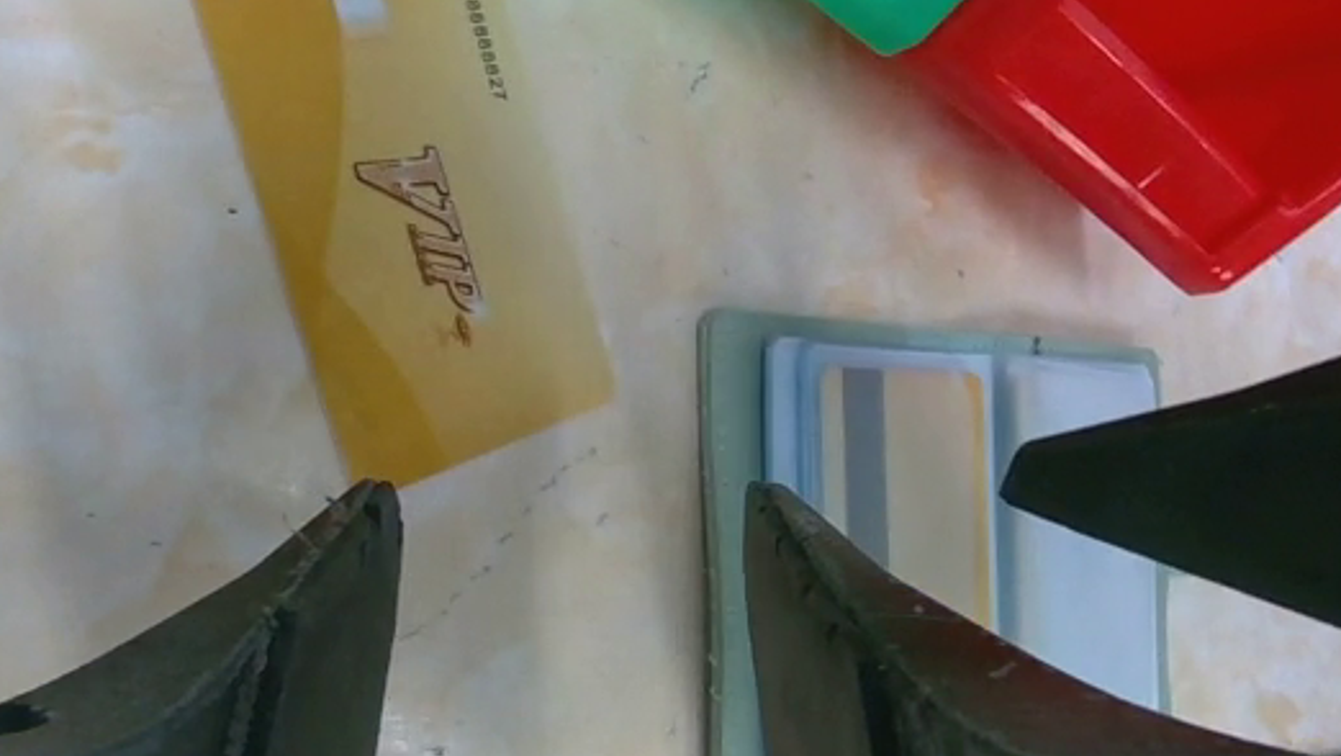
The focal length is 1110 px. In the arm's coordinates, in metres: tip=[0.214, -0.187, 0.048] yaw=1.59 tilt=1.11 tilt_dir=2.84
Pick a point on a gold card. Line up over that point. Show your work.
Gold card: pixel (358, 34)
Spot straight below the gripper: (442, 514)
Offset right in the image ~ -0.020 m
Offset up in the image ~ 0.075 m
Image right, in the arm's axes = (cos(yaw), sin(yaw)) = (cos(1.59), sin(1.59)) = (-0.019, 1.000)
Image up, in the arm's axes = (-sin(yaw), cos(yaw)) = (-1.000, -0.019)
Move = offset right * image right + offset up * image up = -0.020 * (-0.019, 1.000) + 0.075 * (-1.000, -0.019) = (-0.075, -0.021) m
Goal = tip + move = (0.214, -0.187) + (-0.075, -0.021) = (0.139, -0.208) m
Length of the move = sqrt((-0.075)**2 + (-0.021)**2) = 0.078 m
Lined up to begin with (within 0.02 m)? 0.078 >= 0.02, so no
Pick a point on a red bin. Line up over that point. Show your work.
Red bin: pixel (1206, 47)
Spot straight below the gripper: (442, 514)
Offset right in the image ~ 0.196 m
Offset up in the image ~ 0.119 m
Image right, in the arm's axes = (cos(yaw), sin(yaw)) = (cos(1.59), sin(1.59)) = (-0.019, 1.000)
Image up, in the arm's axes = (-sin(yaw), cos(yaw)) = (-1.000, -0.019)
Move = offset right * image right + offset up * image up = 0.196 * (-0.019, 1.000) + 0.119 * (-1.000, -0.019) = (-0.123, 0.194) m
Goal = tip + move = (0.214, -0.187) + (-0.123, 0.194) = (0.091, 0.007) m
Length of the move = sqrt((-0.123)**2 + 0.194**2) = 0.230 m
Lined up to begin with (within 0.02 m)? 0.230 >= 0.02, so no
